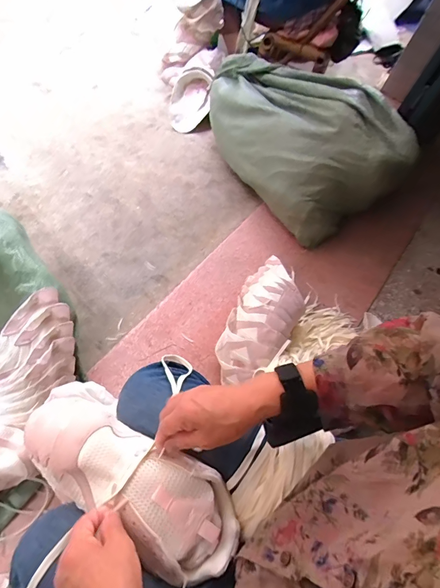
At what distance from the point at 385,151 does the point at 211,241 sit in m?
0.594

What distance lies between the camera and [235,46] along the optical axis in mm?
1505

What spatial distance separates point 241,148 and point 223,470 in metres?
1.137

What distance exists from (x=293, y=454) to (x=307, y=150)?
2.928 ft

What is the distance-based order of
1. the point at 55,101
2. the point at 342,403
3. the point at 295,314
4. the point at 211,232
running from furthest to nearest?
the point at 55,101 > the point at 211,232 > the point at 295,314 > the point at 342,403

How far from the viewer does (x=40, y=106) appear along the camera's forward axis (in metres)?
1.388

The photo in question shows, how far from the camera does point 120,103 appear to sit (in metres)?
1.527

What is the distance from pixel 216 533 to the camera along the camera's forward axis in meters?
0.375

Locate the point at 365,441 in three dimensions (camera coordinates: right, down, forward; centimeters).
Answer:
(15.6, 15.7, 36.9)

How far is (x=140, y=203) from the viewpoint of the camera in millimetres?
1220

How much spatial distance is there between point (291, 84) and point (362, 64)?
122.4cm

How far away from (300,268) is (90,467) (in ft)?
3.044

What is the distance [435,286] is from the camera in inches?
48.48

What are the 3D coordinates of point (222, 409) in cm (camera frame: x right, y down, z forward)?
(0.2, 11.7, 34.8)

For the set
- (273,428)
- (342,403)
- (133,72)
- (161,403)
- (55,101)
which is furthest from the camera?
(133,72)

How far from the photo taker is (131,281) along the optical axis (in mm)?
1078

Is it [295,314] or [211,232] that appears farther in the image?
[211,232]

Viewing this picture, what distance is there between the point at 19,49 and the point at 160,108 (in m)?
0.716

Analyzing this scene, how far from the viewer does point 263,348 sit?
32.44 inches

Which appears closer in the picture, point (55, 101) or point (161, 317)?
point (161, 317)

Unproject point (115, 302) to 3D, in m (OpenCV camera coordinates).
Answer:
(-0.302, 0.025, 1.001)

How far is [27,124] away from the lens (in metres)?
1.332

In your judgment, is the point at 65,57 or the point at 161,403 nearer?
the point at 161,403
